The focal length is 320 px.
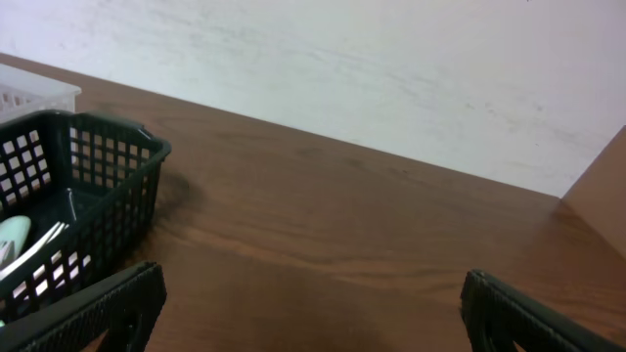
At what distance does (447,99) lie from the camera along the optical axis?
1.864ft

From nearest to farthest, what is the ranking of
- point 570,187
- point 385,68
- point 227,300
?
point 227,300
point 385,68
point 570,187

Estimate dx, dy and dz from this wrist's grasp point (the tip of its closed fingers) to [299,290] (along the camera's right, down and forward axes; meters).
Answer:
(-0.010, 0.076, 0.207)

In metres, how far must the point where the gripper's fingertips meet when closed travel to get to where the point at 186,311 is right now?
0.205

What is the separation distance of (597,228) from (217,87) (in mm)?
738

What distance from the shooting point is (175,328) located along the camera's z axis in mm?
243

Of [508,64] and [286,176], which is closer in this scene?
[286,176]

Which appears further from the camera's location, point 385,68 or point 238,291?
point 385,68

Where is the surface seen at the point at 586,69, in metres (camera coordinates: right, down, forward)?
(0.465, -0.177, 0.530)

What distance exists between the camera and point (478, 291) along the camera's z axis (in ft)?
0.283

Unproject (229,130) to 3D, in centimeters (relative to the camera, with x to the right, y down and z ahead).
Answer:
(-13.8, -7.5, 54.3)

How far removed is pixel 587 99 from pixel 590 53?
0.081 metres

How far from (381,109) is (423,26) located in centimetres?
14.8

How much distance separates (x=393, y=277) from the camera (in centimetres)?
34.9

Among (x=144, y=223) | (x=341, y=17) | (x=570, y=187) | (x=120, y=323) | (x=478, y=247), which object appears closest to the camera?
(x=120, y=323)

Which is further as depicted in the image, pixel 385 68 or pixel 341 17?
pixel 385 68

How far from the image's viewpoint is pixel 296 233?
370 millimetres

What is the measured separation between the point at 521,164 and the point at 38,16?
928 mm

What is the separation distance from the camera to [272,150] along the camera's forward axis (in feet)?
1.719

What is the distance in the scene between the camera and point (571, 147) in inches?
23.69

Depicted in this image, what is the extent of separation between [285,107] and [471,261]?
396 mm

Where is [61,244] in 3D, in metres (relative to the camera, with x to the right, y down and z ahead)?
(-0.145, 0.041, 0.182)

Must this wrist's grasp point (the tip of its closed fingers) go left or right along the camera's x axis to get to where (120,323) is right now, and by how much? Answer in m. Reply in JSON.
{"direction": "left", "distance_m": 0.046}

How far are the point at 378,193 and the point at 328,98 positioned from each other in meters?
0.202

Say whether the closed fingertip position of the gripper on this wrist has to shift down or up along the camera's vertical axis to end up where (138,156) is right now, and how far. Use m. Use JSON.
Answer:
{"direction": "up", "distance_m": 0.052}

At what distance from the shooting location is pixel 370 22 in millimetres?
510

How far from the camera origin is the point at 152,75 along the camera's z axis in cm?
57.9
